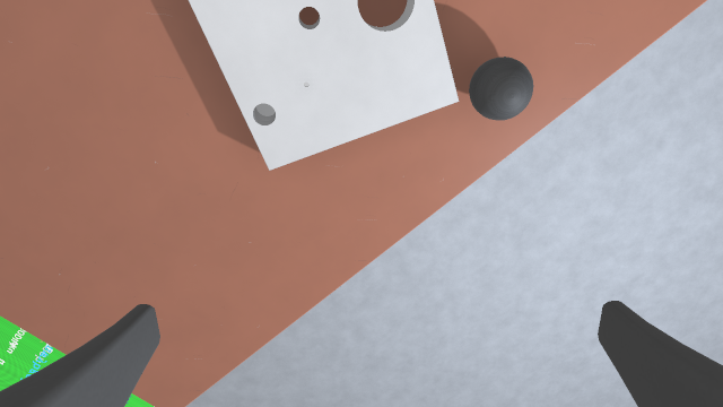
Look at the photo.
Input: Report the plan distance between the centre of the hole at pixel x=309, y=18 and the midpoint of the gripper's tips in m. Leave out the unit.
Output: 0.035
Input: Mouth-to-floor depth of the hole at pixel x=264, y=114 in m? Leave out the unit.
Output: 0.030
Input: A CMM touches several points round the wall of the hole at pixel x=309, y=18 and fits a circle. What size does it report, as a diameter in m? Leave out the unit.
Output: 0.018
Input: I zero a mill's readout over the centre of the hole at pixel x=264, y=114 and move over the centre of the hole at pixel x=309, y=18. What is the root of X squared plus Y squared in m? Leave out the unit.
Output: 0.091
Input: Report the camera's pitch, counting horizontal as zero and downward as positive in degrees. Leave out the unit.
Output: 63
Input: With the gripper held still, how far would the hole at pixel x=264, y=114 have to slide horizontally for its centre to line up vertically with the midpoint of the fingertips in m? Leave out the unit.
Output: 0.072
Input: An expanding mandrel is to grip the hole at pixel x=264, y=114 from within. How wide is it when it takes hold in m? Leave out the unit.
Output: 0.020
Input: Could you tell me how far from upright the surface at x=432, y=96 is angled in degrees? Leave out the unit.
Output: 90
